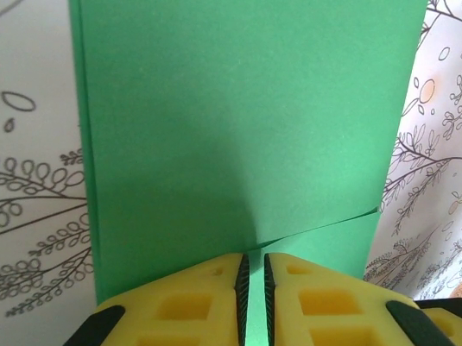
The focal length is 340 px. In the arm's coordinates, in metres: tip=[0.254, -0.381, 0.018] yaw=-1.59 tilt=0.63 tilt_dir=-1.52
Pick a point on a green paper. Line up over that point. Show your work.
Green paper: pixel (338, 247)
Where the gripper would land: (250, 261)
Gap right in the picture ≈ 0.038 m
Gap up in the picture ≈ -0.014 m (measured in the arm's xy plane; from this camera angle, the point appears above the landing spot)
Picture right, in the arm's axes = (cos(yaw), sin(yaw)) = (cos(-1.59), sin(-1.59)) = (-0.019, -1.000)
Picture up, in the arm's axes = (-sin(yaw), cos(yaw)) = (1.000, -0.019)
Move = gap right · picture right + gap up · picture up = 0.038 · (-0.019, -1.000) + (-0.014) · (1.000, -0.019) = (-0.015, -0.038) m
New position = tip + move = (0.254, -0.381) + (-0.015, -0.038) = (0.239, -0.419) m
Distance to move = √((-0.015)² + (-0.038)²) = 0.041 m
Lined up before moving (within 0.02 m)? 0.041 ≥ 0.02, so no
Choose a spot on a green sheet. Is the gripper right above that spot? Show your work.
Green sheet: pixel (243, 63)
Where the gripper would land: (250, 261)
Gap right in the picture ≈ -0.002 m
Gap up in the picture ≈ 0.056 m
Picture right, in the arm's axes = (cos(yaw), sin(yaw)) = (cos(-1.59), sin(-1.59)) = (-0.019, -1.000)
Picture up, in the arm's axes = (-sin(yaw), cos(yaw)) = (1.000, -0.019)
Move = gap right · picture right + gap up · picture up = -0.002 · (-0.019, -1.000) + 0.056 · (1.000, -0.019) = (0.056, 0.001) m
New position = tip + move = (0.254, -0.381) + (0.056, 0.001) = (0.310, -0.380) m
Distance to move = √(0.056² + 0.001²) = 0.056 m
Lined up (within 0.02 m)? 0.056 ≥ 0.02, so no
